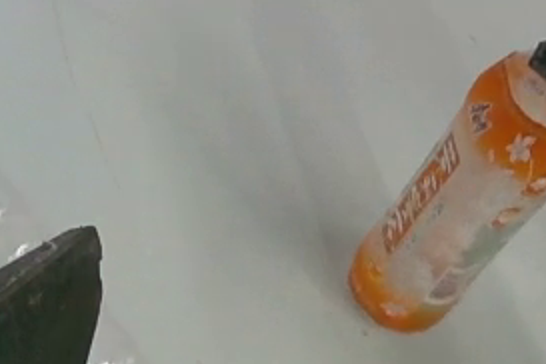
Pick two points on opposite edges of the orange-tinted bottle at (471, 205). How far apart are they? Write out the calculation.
Physical size ≈ 5.6 cm
Opposite edges: (425, 162), (507, 239)
Size in the image = √((507 − 425)² + (239 − 162)²) = 112 px
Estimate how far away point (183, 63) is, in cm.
52.0
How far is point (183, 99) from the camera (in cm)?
50.0
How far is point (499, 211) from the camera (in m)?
0.371
